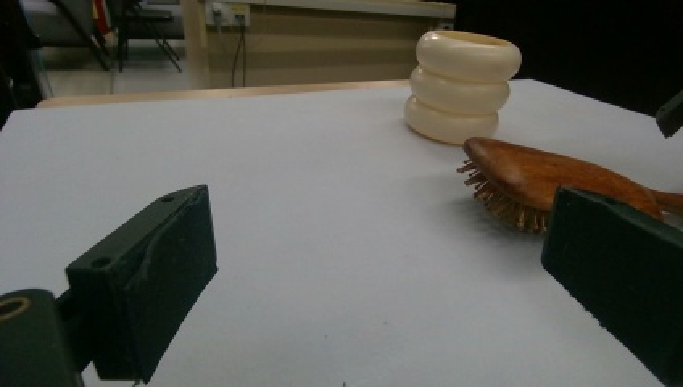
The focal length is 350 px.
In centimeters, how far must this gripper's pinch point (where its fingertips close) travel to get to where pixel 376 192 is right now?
16.0

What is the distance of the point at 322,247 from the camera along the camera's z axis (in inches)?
8.28

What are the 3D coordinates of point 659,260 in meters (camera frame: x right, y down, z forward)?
(0.061, 0.013, 0.066)

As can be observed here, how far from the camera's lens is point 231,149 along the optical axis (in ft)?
1.01

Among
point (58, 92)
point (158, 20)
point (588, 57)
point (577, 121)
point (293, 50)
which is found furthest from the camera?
point (158, 20)

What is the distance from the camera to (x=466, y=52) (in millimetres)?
315

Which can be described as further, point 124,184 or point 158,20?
point 158,20

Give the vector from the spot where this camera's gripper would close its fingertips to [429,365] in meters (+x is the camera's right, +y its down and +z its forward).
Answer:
(0.028, 0.069, 0.039)

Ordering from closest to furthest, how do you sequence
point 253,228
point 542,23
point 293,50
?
point 253,228 → point 542,23 → point 293,50

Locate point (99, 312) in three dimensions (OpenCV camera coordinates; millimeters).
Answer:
(-42, 21, 60)

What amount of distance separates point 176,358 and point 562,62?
1343mm

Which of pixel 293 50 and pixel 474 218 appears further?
pixel 293 50

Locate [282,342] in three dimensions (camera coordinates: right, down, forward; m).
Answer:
(-0.025, 0.066, 0.153)

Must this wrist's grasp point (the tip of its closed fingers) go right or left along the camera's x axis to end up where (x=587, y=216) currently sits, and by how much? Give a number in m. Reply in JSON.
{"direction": "right", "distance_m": 0.048}

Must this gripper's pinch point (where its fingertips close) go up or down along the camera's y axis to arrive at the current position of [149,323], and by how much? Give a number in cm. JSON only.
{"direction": "down", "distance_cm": 1.8}

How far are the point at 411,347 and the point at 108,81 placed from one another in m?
3.24

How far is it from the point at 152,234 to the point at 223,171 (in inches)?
8.39

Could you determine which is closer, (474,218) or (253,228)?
(253,228)

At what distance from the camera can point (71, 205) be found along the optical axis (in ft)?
0.72

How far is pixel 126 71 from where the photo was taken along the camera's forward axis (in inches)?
115.11

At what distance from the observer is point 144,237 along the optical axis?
68mm

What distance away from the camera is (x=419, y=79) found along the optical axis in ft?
1.17

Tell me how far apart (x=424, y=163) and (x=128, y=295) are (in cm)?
28.9

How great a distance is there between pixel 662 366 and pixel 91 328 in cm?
10.4

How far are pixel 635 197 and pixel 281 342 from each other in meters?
0.24

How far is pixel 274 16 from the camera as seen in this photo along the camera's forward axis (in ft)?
4.89

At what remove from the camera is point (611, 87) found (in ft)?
3.26
